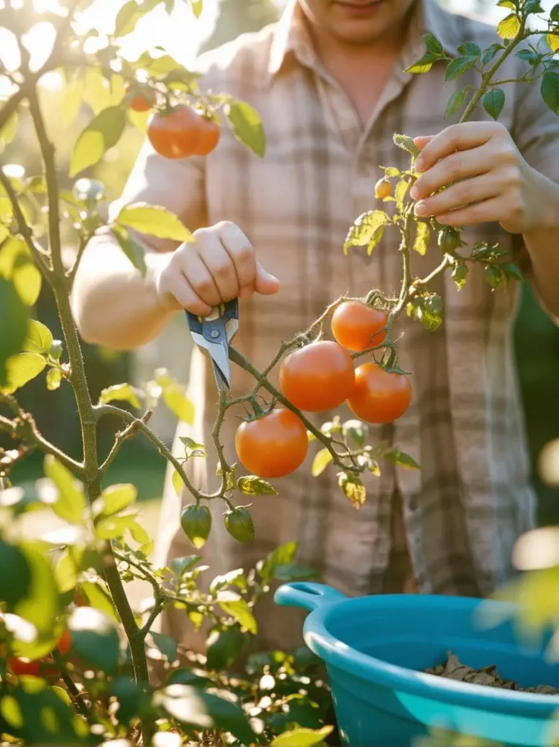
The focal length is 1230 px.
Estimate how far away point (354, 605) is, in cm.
121.7
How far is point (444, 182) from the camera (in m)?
1.202
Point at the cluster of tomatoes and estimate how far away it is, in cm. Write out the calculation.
Pixel: (324, 391)
Opposite edges: (245, 467), (387, 320)
Apparent size = √((387 - 245)² + (467 - 320)²) = 204 px
Physical size ≈ 18.8 cm
Depth = focal length × physical size / apparent size = 1230 × 18.8 / 204 = 113.4 cm
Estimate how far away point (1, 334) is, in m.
0.802
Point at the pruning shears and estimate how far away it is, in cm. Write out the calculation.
Pixel: (217, 338)
Opposite edges: (214, 308), (220, 391)
Apparent size = √((220 - 214)² + (391 - 308)²) = 83 px
Physical size ≈ 7.9 cm
Depth = focal length × physical size / apparent size = 1230 × 7.9 / 83 = 117.1 cm
